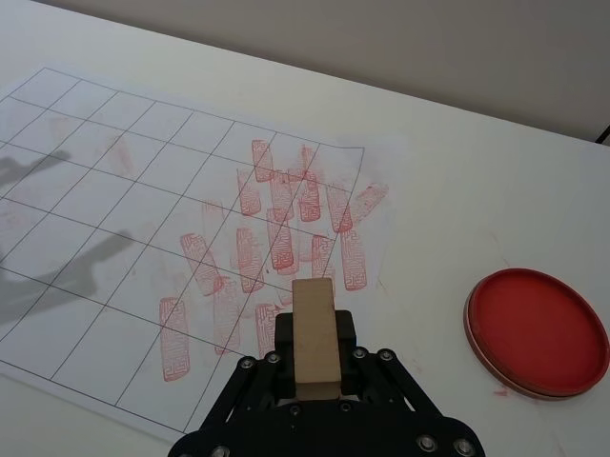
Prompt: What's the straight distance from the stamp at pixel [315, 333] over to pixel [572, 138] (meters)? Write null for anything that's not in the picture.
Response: approx 0.278 m

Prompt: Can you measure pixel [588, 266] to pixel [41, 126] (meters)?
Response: Just about 0.375 m.

